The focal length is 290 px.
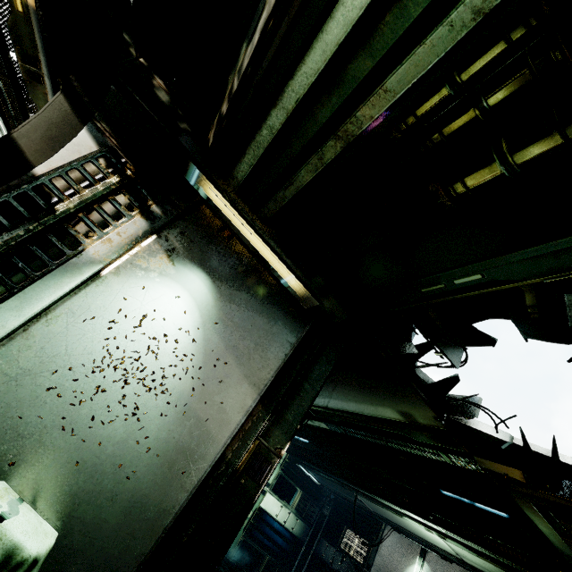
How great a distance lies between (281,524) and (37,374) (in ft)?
49.0

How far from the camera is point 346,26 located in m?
1.23

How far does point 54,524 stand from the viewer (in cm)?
167

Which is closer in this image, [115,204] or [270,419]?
[115,204]

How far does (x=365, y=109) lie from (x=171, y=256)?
5.80ft

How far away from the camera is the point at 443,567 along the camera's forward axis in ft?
30.4

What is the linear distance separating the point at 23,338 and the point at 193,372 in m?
1.08

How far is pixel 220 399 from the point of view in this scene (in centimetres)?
230

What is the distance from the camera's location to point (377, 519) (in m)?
11.8

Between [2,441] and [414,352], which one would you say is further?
[414,352]

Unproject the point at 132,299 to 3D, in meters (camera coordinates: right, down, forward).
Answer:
(-1.15, 0.10, 2.15)

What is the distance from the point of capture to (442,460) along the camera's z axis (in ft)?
15.3

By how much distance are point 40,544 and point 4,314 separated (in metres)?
1.28

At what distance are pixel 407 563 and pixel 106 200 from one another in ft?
46.4

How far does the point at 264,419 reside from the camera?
2.45 meters

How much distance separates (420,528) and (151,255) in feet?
36.9

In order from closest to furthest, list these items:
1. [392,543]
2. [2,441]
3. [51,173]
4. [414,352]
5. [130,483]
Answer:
[2,441] < [130,483] < [51,173] < [414,352] < [392,543]

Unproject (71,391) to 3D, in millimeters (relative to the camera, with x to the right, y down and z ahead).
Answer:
(-1384, 679, 1850)

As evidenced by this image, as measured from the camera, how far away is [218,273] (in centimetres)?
255

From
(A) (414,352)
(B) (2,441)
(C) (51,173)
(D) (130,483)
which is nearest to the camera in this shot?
(B) (2,441)

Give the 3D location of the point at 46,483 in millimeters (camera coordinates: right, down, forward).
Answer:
(-1415, 1166, 1692)

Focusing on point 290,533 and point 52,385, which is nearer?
point 52,385

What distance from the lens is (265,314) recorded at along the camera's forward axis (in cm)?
270
